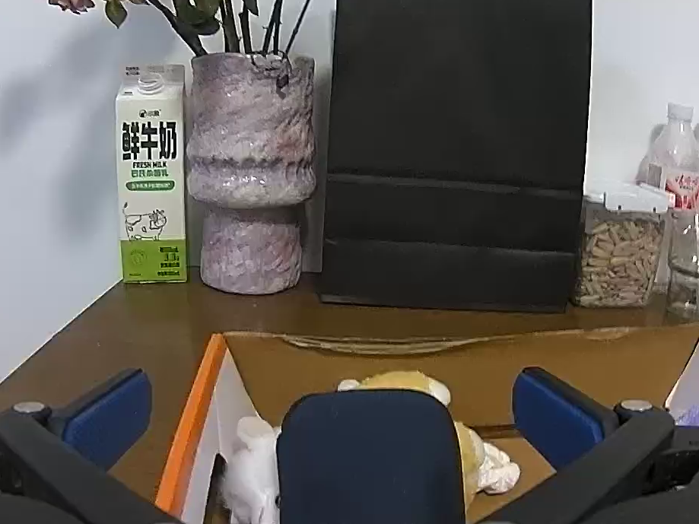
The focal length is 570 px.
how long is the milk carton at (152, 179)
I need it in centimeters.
That's around 23.4 centimeters.
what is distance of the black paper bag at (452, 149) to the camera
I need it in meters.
That's 0.532 meters.
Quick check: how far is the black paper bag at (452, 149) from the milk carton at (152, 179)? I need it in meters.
Approximately 0.307 meters.
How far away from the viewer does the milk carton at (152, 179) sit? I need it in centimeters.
Somewhere near 57.3 centimeters.
